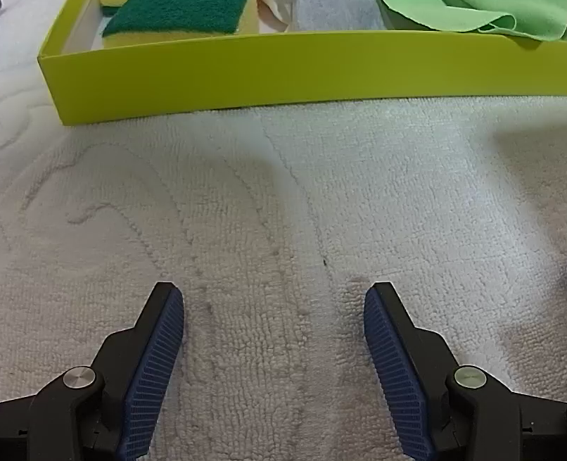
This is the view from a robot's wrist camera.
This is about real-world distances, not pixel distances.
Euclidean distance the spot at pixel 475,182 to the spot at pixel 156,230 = 0.12 m
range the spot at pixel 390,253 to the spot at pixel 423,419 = 0.07 m
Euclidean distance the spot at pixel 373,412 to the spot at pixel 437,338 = 0.03 m
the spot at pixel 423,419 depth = 0.07 m
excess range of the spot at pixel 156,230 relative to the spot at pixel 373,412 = 0.03 m
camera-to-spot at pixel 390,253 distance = 0.14 m
